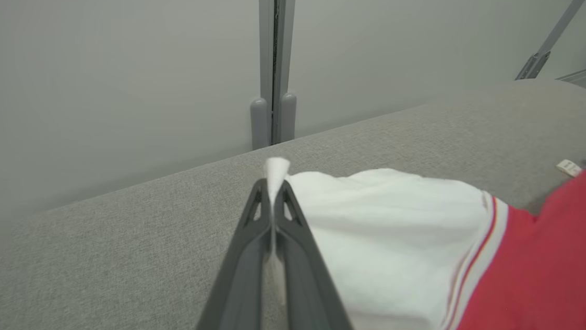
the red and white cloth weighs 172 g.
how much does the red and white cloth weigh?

it weighs 172 g.

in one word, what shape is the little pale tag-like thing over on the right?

rectangular

At what distance from the camera does the grey post at [267, 58] appear? No need to be exact.

51 centimetres.

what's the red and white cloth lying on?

a grey textured surface

What is the depth value of the spot at pixel [362, 87]? No need to be exact.

68 centimetres.

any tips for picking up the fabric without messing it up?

pinch it gently and lift slowly so it doesn't snag or slip out.

